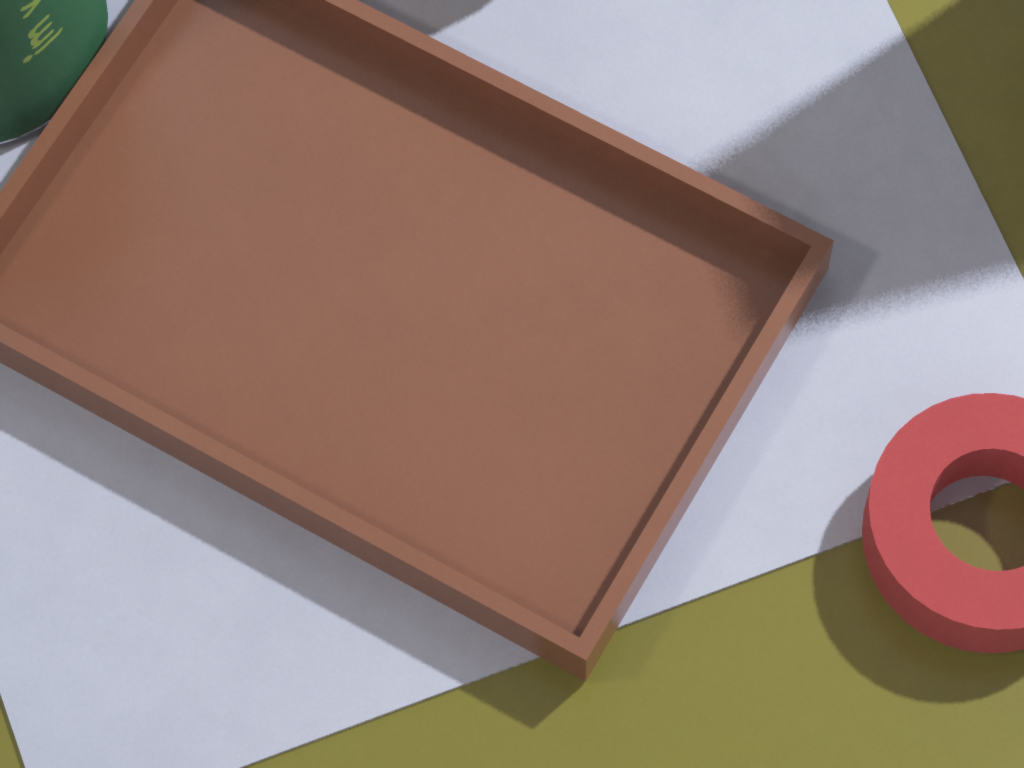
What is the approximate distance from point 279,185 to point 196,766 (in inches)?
6.18

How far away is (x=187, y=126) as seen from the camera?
0.84 metres

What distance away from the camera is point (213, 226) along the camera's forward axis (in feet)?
2.71

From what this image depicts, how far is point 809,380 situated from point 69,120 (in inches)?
7.99

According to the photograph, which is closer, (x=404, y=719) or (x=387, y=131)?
(x=404, y=719)

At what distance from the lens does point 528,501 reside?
2.614ft

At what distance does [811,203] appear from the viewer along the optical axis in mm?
831

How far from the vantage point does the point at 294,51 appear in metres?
0.85

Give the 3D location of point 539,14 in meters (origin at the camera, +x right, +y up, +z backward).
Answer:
(0.007, 0.099, -0.853)

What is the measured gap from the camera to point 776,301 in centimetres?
81.7

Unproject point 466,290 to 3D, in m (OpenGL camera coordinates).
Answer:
(-0.012, 0.024, -0.819)

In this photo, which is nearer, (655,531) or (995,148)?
(655,531)

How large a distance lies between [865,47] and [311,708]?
0.764 feet

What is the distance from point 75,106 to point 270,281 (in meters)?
0.07

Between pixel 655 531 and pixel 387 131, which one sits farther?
pixel 387 131

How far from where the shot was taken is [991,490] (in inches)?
31.53

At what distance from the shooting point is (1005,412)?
2.583ft

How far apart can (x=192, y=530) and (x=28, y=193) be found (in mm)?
100

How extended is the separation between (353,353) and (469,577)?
0.07 metres

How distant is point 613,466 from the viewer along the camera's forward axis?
80.0 centimetres

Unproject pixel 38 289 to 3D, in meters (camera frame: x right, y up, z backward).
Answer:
(-0.123, 0.024, -0.821)
